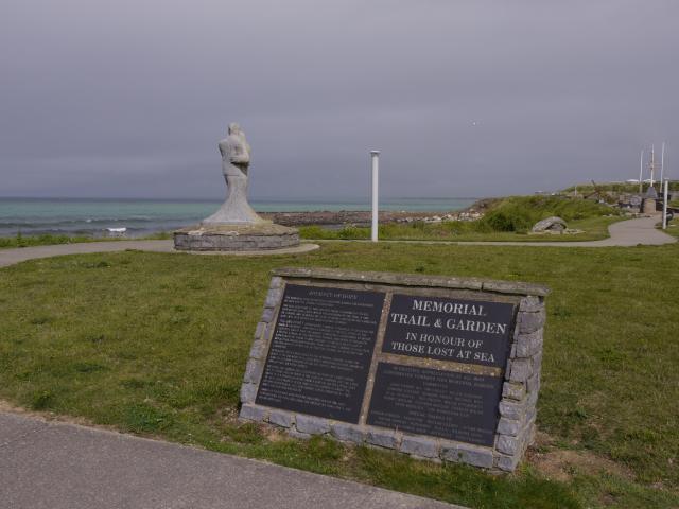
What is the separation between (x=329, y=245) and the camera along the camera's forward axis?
18.0 m

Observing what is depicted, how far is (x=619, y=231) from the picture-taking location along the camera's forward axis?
83.8 feet

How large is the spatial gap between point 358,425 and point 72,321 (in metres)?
5.48

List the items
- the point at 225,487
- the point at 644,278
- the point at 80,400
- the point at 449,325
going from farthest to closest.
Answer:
1. the point at 644,278
2. the point at 80,400
3. the point at 449,325
4. the point at 225,487

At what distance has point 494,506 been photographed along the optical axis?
3.68m

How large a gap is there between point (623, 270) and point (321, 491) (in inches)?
416

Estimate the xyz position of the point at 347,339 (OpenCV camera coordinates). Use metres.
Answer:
(0.07, 0.75, 4.91)

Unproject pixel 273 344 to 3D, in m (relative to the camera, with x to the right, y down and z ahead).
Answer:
(-0.62, 0.83, 5.21)

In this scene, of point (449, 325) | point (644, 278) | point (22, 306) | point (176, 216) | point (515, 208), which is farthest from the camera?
point (176, 216)

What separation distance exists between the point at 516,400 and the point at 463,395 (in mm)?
400

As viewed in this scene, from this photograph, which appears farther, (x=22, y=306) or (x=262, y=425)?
(x=22, y=306)

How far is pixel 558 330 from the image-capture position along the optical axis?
7.67 metres

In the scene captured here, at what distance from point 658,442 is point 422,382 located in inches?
78.8

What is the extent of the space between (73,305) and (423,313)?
6.80 metres

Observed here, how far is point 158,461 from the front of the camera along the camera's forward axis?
13.5ft

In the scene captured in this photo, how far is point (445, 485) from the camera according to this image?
3941mm

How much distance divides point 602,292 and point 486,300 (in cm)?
651

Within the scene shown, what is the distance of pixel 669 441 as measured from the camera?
15.1 ft

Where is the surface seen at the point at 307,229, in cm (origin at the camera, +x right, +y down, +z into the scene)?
(-143, -110, 2478)

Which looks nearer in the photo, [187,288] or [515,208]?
[187,288]

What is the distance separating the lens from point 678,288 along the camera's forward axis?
10109 millimetres

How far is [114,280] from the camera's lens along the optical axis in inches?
451

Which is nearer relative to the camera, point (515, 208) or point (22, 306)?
point (22, 306)
